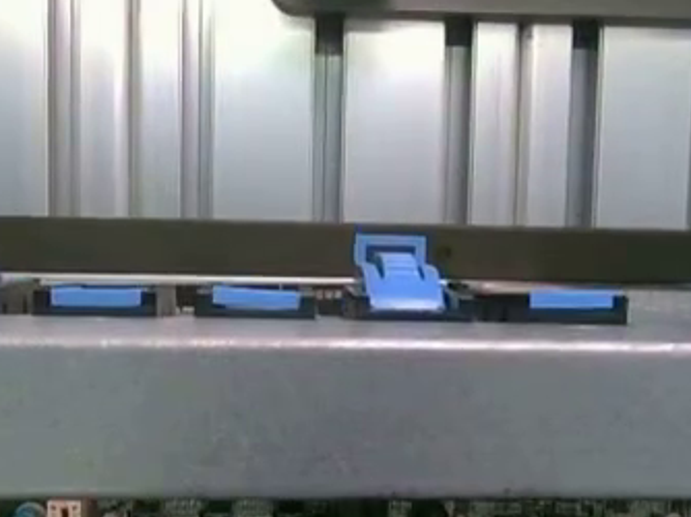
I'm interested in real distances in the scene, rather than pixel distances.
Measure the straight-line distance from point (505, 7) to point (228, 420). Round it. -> 20 cm
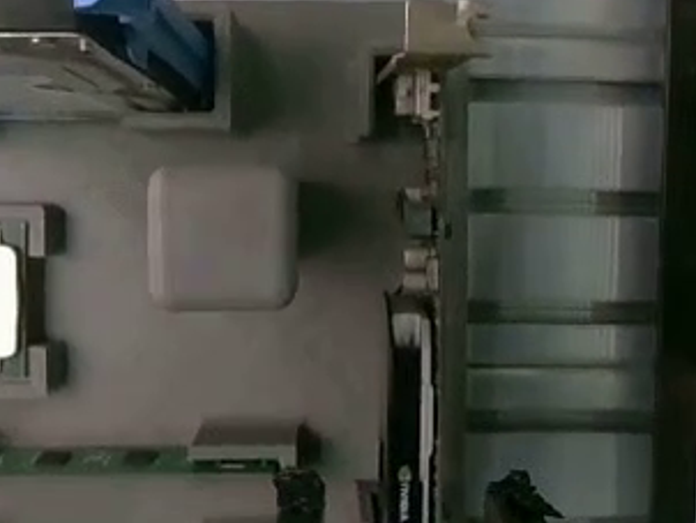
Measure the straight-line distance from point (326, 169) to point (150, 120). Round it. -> 7 cm
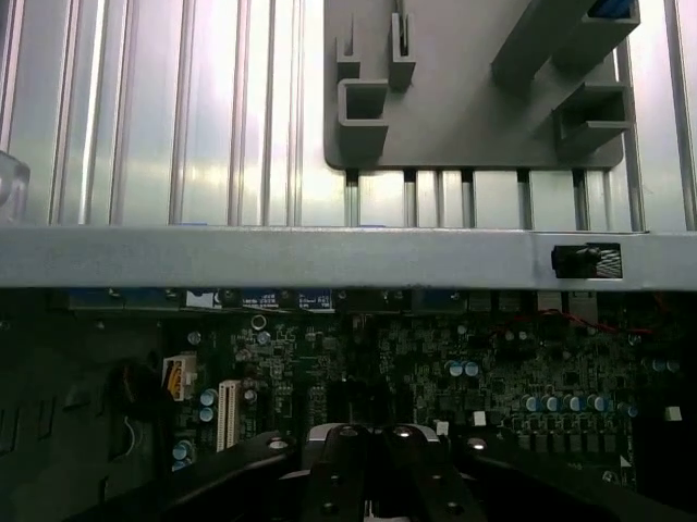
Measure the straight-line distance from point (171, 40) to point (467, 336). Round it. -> 29 cm
